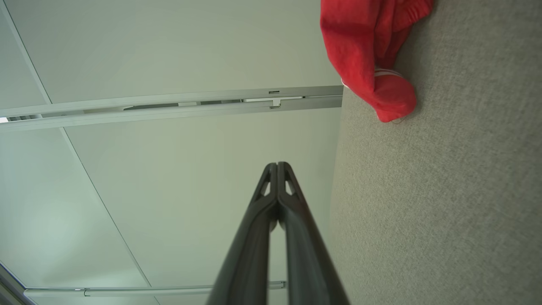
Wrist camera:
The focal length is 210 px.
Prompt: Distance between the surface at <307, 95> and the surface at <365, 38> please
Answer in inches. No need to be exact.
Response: 15 inches

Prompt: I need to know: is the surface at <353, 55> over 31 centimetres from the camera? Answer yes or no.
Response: no

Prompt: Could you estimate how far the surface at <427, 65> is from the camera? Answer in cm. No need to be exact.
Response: 14 centimetres

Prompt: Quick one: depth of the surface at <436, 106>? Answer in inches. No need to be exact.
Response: 5 inches

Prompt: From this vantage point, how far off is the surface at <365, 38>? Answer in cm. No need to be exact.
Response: 16 centimetres

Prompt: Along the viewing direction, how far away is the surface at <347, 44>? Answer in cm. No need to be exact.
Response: 16 centimetres

